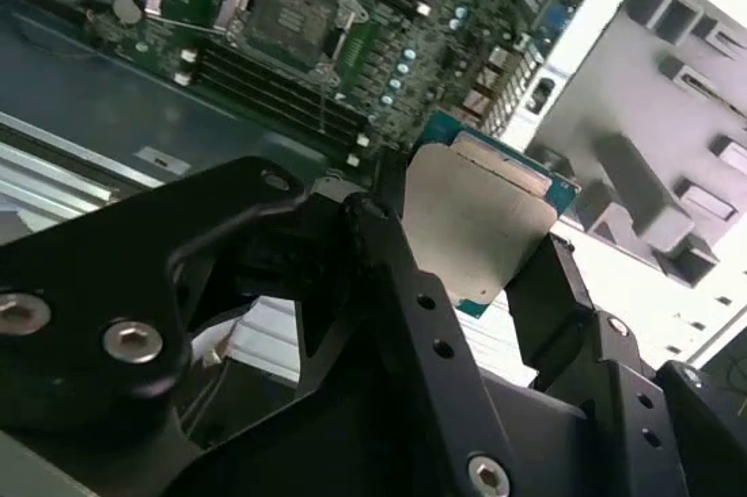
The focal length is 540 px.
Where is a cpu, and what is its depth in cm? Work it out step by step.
Pixel: (477, 212)
Opposite edges: (410, 160), (528, 255)
Size in pixels = √((528 − 410)² + (255 − 160)²) = 151 px
Actual size ≈ 4.4 cm
Depth = focal length × actual size / size in pixels = 540 × 4.4 / 151 = 15.7 cm
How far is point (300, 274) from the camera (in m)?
0.109
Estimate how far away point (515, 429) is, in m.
0.083
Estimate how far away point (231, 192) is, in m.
0.097
